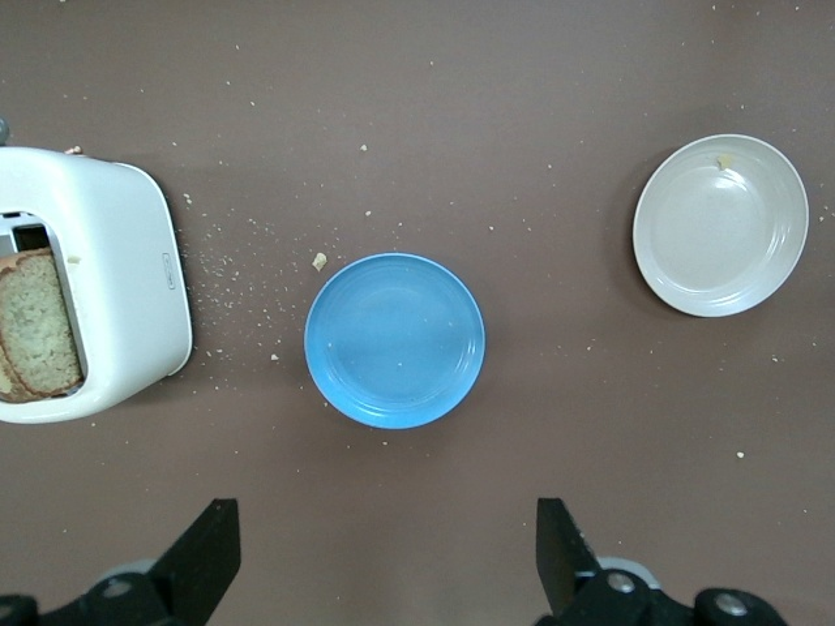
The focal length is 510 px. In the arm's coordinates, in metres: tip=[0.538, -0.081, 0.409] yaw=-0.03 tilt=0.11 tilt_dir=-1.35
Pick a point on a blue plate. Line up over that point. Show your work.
Blue plate: at (395, 326)
Going straight down, the gripper lands at: (402, 302)
Error right in the image ≈ -0.008 m
Error up in the image ≈ -0.027 m
Image right, in the arm's axes = (cos(yaw), sin(yaw)) = (cos(-0.03), sin(-0.03)) = (1.000, -0.030)
Image up, in the arm's axes = (-sin(yaw), cos(yaw)) = (0.030, 1.000)
Move = error right × image right + error up × image up = -0.008 × (1.000, -0.030) + (-0.027) × (0.030, 1.000) = (-0.009, -0.027) m
Goal = tip + move = (0.538, -0.081) + (-0.009, -0.027) = (0.529, -0.108) m
Length of the move = √((-0.009)² + (-0.027)²) = 0.028 m
Already lined up (within 0.02 m)? 0.028 ≥ 0.02, so no
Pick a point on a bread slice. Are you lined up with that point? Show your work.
Bread slice: at (39, 361)
Going straight down, the gripper lands at: (402, 302)
Error right in the image ≈ -0.293 m
Error up in the image ≈ -0.015 m
Image right, in the arm's axes = (cos(yaw), sin(yaw)) = (cos(-0.03), sin(-0.03)) = (1.000, -0.030)
Image up, in the arm's axes = (-sin(yaw), cos(yaw)) = (0.030, 1.000)
Move = error right × image right + error up × image up = -0.293 × (1.000, -0.030) + (-0.015) × (0.030, 1.000) = (-0.293, -0.006) m
Goal = tip + move = (0.538, -0.081) + (-0.293, -0.006) = (0.245, -0.087) m
Length of the move = √((-0.293)² + (-0.006)²) = 0.293 m
Lined up (within 0.02 m)? 0.293 ≥ 0.02, so no
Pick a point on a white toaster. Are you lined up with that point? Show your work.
White toaster: at (99, 211)
Going straight down, the gripper lands at: (402, 302)
Error right in the image ≈ -0.245 m
Error up in the image ≈ 0.104 m
Image right, in the arm's axes = (cos(yaw), sin(yaw)) = (cos(-0.03), sin(-0.03)) = (1.000, -0.030)
Image up, in the arm's axes = (-sin(yaw), cos(yaw)) = (0.030, 1.000)
Move = error right × image right + error up × image up = -0.245 × (1.000, -0.030) + 0.104 × (0.030, 1.000) = (-0.242, 0.111) m
Goal = tip + move = (0.538, -0.081) + (-0.242, 0.111) = (0.296, 0.030) m
Length of the move = √((-0.242)² + 0.111²) = 0.266 m
Lined up (within 0.02 m)? 0.266 ≥ 0.02, so no
